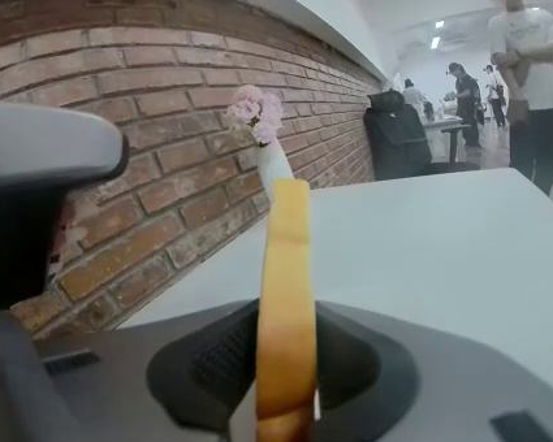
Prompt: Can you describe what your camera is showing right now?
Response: My gripper holds a long yellowish-brown piece over a white table, with pink flowers in a white vase by a brick wall and several people in the background.

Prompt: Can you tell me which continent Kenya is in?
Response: Africa

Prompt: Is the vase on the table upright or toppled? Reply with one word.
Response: Upright

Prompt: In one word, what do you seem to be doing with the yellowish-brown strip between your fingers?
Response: Holding

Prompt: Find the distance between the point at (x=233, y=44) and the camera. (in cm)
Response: Roughly 43.3 cm

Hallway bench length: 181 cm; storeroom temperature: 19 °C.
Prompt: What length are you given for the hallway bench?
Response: 181 cm

